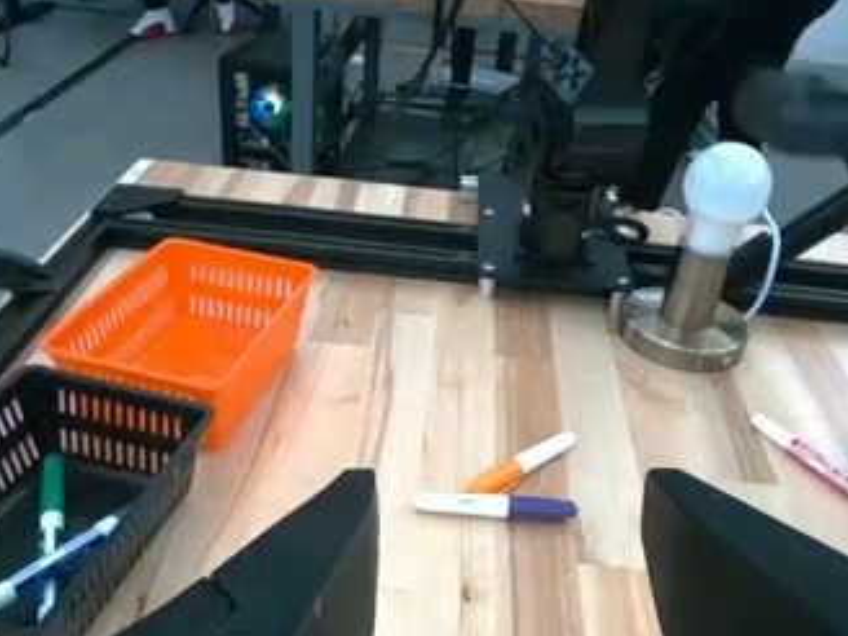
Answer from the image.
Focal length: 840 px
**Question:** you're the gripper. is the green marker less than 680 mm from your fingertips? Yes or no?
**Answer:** Yes

